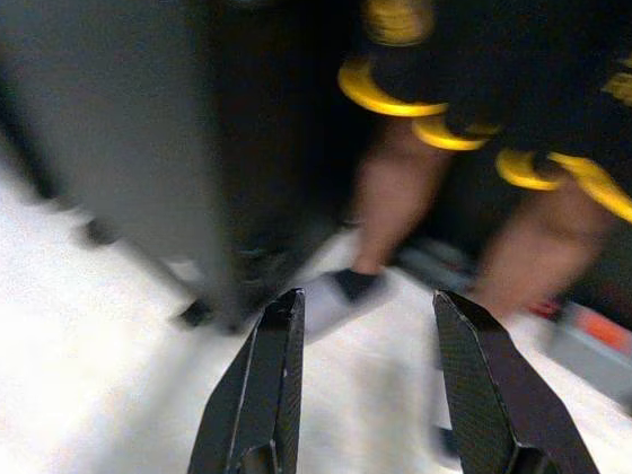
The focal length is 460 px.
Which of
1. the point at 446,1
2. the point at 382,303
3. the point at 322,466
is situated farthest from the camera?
the point at 382,303

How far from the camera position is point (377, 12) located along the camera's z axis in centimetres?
38.9

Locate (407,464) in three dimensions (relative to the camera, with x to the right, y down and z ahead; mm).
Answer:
(148, 366, 730)

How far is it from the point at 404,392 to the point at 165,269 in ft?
1.538

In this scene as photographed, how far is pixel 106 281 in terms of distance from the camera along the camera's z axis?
0.875 metres

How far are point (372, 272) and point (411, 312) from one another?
0.133 m

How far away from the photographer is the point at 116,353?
0.798 meters

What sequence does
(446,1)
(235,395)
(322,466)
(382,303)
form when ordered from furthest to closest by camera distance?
(382,303)
(322,466)
(446,1)
(235,395)

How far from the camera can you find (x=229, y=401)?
0.075 m

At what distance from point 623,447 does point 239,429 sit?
95.6cm

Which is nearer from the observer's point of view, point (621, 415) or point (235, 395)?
point (235, 395)

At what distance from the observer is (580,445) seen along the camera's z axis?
0.067m

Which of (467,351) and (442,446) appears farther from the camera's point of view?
(442,446)

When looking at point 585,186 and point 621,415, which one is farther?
point 621,415

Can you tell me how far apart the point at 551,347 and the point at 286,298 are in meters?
0.915

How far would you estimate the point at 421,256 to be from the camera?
2.969ft

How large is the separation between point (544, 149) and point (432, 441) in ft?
1.789

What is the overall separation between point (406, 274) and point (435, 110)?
0.566 m

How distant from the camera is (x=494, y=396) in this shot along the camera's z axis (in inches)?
2.89

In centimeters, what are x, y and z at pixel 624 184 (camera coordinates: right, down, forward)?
(25.8, -4.4, 37.6)

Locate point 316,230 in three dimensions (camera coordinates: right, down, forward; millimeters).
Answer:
(2, -10, 821)

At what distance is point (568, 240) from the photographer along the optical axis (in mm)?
518

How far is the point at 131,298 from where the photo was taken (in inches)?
33.82
